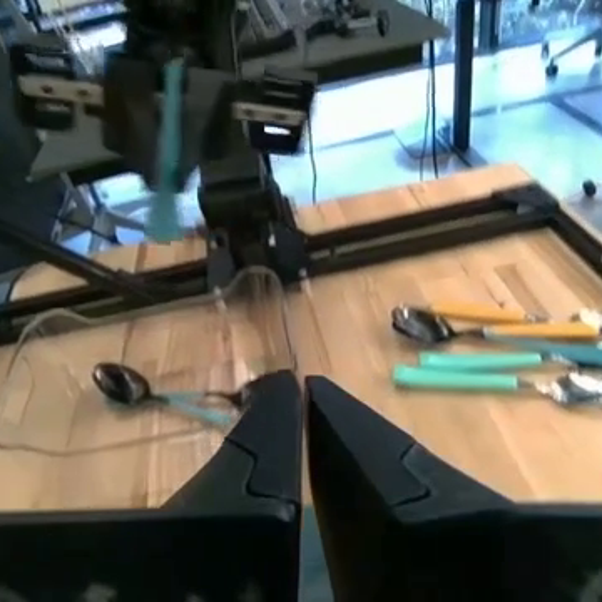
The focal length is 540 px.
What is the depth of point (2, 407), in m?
0.599
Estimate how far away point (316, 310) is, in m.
0.629
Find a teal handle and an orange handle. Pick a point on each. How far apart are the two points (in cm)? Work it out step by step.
Teal handle: at (412, 377), depth ≈ 51.4 cm
Orange handle: at (554, 328), depth ≈ 52.6 cm
Gap in the image plane ≈ 14.9 cm
Depth gap = 52.6 - 51.4 = 1.2 cm
Total distance = √(gap in the image plane² + depth gap²) = √(14.9² + 1.2²) = 14.9 cm
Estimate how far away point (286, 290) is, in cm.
67.1
